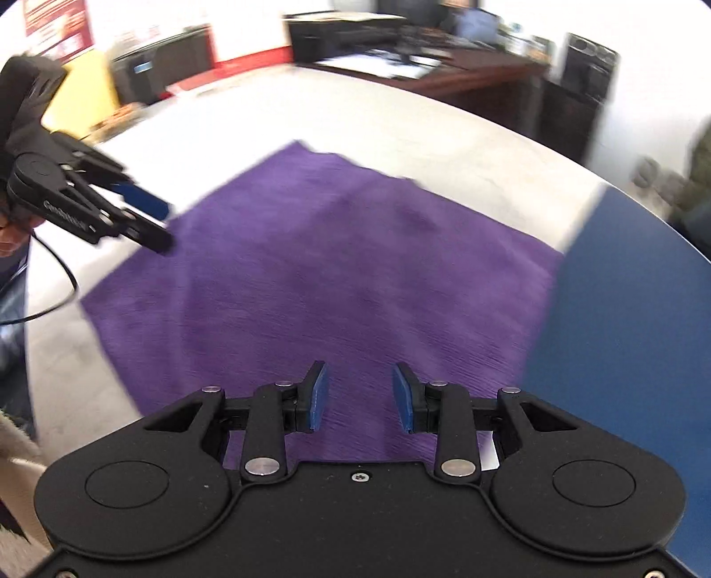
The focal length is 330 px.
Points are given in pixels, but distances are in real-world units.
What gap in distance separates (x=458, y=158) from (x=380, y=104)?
0.210m

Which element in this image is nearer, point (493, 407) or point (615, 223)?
point (493, 407)

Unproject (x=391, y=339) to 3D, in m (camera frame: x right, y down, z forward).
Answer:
(0.021, 0.028, 0.215)

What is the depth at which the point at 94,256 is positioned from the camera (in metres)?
0.281

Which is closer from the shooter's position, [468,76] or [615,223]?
[615,223]

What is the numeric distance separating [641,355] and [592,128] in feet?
4.939

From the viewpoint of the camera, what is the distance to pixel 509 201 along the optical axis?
315 millimetres

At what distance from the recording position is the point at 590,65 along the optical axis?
1021 millimetres

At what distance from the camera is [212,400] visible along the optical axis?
8.1cm

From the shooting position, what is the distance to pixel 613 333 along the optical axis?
0.697ft

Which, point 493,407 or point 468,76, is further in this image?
point 468,76

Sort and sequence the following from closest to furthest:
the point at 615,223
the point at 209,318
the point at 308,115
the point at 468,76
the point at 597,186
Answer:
the point at 209,318 < the point at 615,223 < the point at 597,186 < the point at 308,115 < the point at 468,76

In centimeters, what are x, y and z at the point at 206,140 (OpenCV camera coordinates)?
(-23.3, -23.6, 42.7)

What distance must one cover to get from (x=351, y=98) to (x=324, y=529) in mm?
598

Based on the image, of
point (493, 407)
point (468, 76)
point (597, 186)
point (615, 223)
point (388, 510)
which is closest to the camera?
point (388, 510)

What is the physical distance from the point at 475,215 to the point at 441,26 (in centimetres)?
173.1

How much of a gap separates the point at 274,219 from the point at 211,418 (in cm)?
24.2

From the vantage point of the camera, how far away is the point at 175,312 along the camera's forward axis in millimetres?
223

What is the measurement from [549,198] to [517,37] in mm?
1573

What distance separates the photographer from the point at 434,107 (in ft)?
1.583

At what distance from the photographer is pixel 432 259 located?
0.845 feet

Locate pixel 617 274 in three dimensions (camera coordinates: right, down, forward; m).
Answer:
(0.253, -0.021, 0.253)

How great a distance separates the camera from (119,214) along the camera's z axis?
17.4cm
